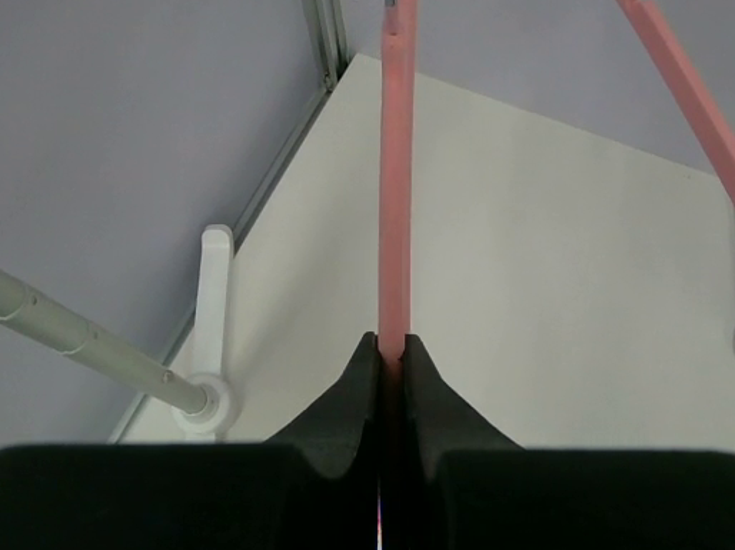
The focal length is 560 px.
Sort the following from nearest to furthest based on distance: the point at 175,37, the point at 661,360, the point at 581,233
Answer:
the point at 175,37 < the point at 661,360 < the point at 581,233

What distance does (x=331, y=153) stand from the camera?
2.140 feet

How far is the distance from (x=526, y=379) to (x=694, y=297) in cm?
19.8

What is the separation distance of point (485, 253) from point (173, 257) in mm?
323

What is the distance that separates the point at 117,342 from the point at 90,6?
0.217 meters

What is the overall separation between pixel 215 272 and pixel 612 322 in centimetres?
41.0

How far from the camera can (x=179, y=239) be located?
576mm

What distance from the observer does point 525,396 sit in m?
0.533

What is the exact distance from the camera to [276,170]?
25.97 inches

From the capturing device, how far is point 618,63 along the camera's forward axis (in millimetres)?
535

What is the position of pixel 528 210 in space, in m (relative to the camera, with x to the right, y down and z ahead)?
(0.178, -0.071, 0.605)

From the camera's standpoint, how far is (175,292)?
601 millimetres

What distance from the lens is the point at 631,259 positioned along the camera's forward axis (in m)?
0.575

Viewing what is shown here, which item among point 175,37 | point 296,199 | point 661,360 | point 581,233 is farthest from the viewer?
point 296,199

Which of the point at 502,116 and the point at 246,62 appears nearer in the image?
the point at 246,62

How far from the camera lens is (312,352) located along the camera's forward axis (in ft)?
1.861

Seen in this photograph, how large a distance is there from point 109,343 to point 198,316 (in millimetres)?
229

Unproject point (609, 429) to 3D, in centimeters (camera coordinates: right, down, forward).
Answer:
(23.1, 14.7, 51.5)

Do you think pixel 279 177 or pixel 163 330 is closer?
pixel 163 330

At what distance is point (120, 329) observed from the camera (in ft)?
1.785

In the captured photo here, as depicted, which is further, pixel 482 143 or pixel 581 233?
pixel 482 143

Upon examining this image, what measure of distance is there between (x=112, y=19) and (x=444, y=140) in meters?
0.368

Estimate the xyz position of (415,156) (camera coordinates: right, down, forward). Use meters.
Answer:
(0.056, -0.137, 0.642)
